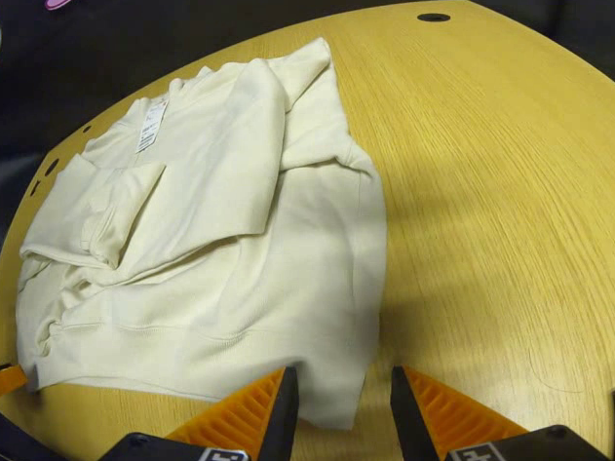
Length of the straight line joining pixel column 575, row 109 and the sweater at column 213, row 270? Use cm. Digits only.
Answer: 35.9
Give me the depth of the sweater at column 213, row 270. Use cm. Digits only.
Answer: 21.1
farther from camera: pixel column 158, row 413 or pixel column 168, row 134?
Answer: pixel column 168, row 134
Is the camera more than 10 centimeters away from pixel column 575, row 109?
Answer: yes
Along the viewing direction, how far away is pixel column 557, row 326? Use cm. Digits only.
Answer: 12.6
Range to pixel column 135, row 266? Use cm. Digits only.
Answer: 24.1
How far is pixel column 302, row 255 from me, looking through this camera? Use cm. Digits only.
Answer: 19.6
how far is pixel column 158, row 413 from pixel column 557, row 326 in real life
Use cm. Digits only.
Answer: 26.7
